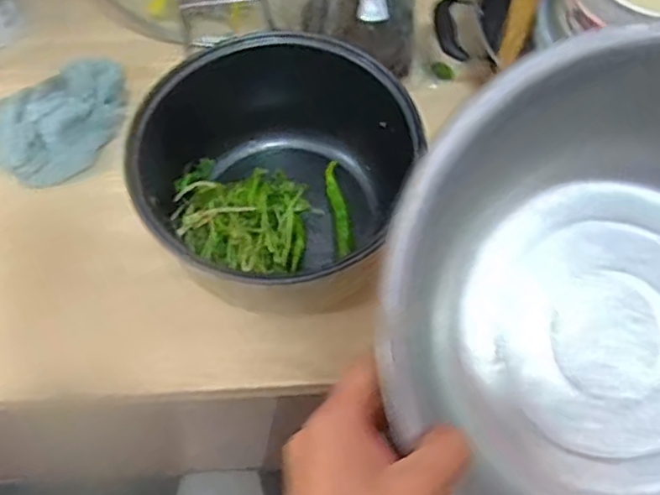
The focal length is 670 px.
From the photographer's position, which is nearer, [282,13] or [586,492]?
[586,492]

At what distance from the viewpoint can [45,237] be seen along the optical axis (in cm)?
63.5

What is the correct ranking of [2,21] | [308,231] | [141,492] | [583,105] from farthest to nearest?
[141,492] > [2,21] > [308,231] > [583,105]

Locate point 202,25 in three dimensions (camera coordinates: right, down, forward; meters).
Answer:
(-0.137, -0.239, 0.719)

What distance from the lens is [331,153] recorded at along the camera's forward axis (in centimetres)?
64.9

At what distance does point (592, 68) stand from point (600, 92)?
0.02 m

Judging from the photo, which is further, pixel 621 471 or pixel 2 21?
pixel 2 21

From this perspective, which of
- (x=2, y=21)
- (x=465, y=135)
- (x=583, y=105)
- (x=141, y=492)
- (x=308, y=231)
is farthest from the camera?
(x=141, y=492)

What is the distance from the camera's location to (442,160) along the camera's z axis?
308mm

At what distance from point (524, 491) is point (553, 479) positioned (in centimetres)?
2.1

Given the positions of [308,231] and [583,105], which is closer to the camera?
[583,105]

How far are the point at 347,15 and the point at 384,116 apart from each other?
117 mm

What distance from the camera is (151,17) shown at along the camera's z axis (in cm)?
70.8

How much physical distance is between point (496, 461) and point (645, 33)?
23.2 centimetres

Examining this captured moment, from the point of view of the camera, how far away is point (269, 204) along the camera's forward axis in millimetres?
589

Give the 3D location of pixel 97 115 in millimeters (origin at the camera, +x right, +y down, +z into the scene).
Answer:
(-229, -131, 661)

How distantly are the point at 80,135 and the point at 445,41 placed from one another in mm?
361

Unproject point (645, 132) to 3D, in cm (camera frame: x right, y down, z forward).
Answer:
(17.6, -6.4, 37.3)

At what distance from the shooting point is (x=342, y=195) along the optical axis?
64.2 centimetres

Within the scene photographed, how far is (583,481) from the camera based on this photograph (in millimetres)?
378

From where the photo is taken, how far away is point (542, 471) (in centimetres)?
37.6

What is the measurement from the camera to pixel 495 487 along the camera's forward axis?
361mm

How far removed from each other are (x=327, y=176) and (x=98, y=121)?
233 mm
